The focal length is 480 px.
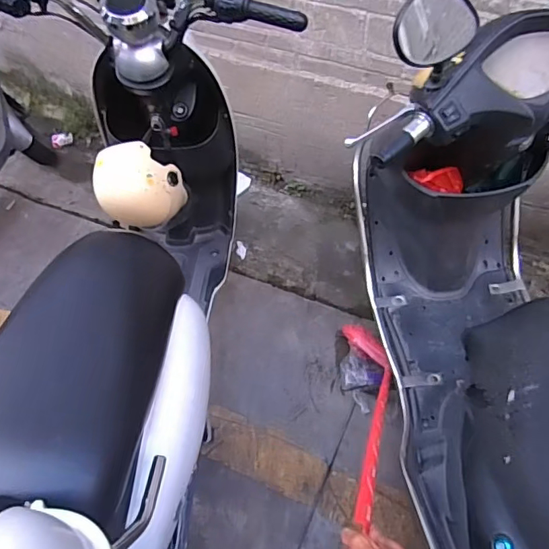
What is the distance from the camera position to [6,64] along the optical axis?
234.7cm

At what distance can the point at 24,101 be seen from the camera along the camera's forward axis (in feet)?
8.080

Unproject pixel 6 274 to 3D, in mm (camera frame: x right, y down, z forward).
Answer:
(-1018, 1, 1840)

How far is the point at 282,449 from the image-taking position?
1.387 m

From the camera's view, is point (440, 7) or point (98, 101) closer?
point (440, 7)

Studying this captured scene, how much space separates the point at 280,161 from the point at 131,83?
106.5 cm

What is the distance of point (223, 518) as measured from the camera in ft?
4.169

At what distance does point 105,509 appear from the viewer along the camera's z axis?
23.83 inches

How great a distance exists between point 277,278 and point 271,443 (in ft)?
2.081

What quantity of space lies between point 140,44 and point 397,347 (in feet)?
3.187

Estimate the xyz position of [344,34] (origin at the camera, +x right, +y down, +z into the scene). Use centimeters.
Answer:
(23.7, -80.8, 163.3)

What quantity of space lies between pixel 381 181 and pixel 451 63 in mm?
546

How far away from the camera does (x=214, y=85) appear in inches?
47.39

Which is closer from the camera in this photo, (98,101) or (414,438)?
(414,438)

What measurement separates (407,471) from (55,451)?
0.750 metres

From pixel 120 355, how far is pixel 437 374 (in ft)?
2.726

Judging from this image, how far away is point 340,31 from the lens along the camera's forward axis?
1.630 m

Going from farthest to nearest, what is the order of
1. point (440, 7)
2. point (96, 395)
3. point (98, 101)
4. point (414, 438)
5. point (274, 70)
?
point (274, 70)
point (98, 101)
point (414, 438)
point (440, 7)
point (96, 395)

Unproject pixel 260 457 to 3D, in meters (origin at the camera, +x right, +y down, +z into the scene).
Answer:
(-0.041, 0.522, 1.384)

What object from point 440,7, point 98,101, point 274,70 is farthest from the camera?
point 274,70

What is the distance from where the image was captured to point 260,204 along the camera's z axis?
6.854 ft

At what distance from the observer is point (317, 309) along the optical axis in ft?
5.631

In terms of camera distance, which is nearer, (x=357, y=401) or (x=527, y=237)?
(x=357, y=401)
